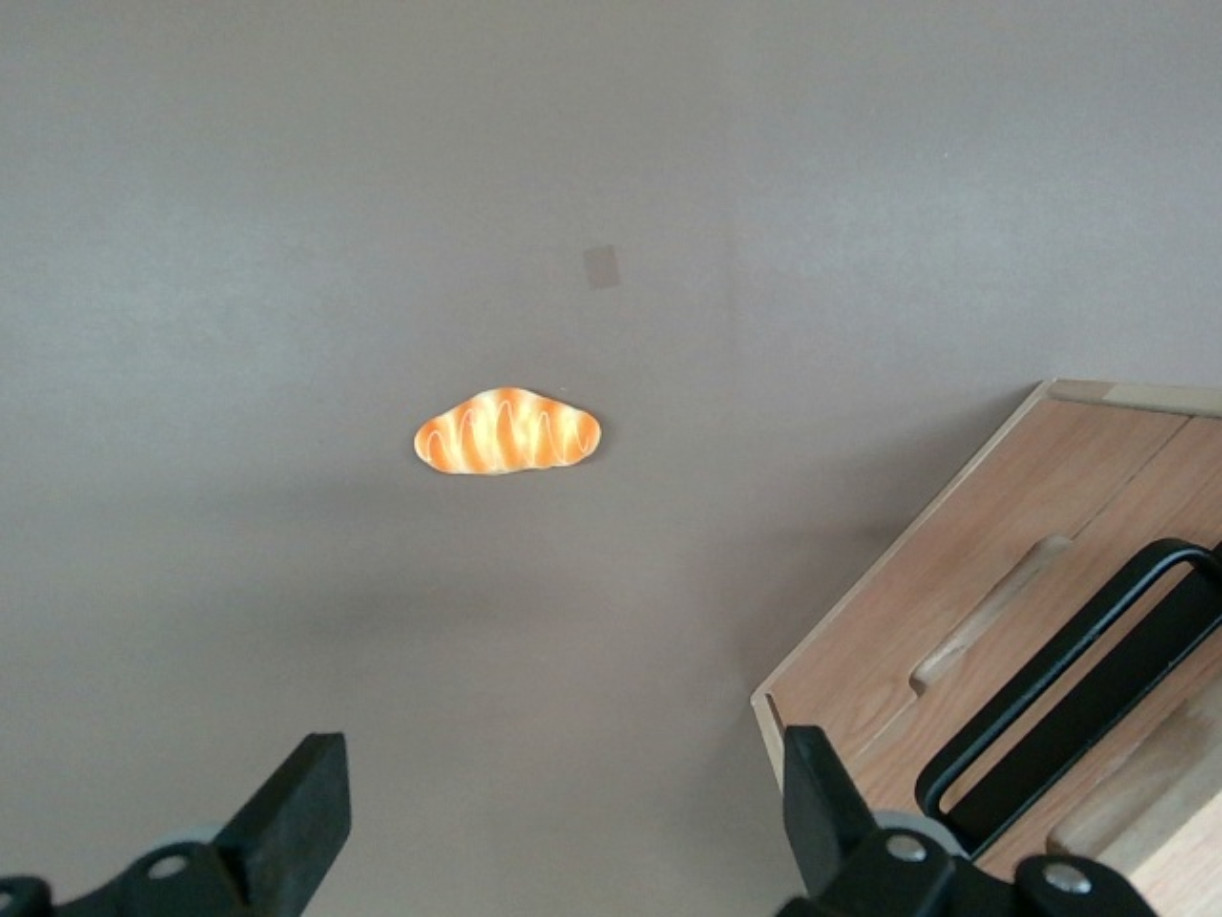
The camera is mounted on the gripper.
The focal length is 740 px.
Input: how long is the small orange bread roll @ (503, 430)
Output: Roughly 130 mm
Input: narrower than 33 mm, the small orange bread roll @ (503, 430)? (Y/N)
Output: N
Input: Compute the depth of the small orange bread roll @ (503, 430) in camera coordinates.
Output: Roughly 523 mm
